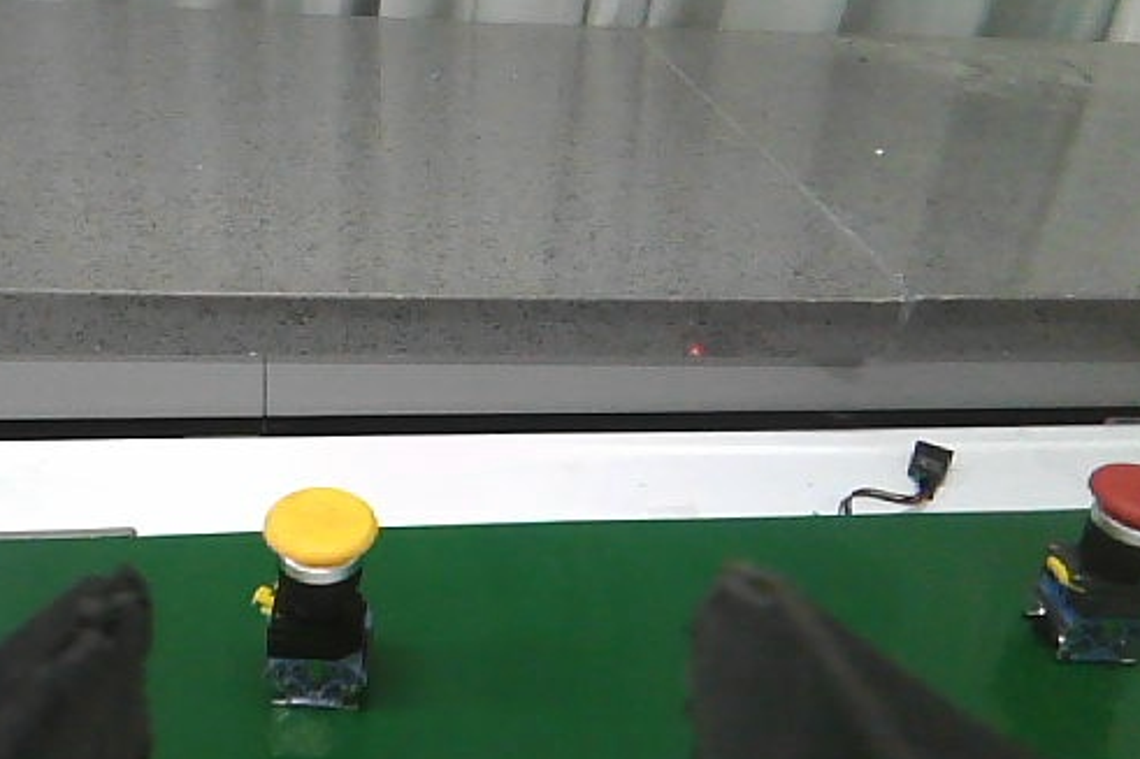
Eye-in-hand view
- Would a hand coming straight in from the right edge of the frame pass the yellow button seen at [323, 528]'s horizontal position before reaching the red button seen at [1129, 493]'s?
- no
- Cropping steadily from the left border, which object starts losing pixels first: the red button seen at [1129, 493] or the yellow button seen at [323, 528]?
- the yellow button
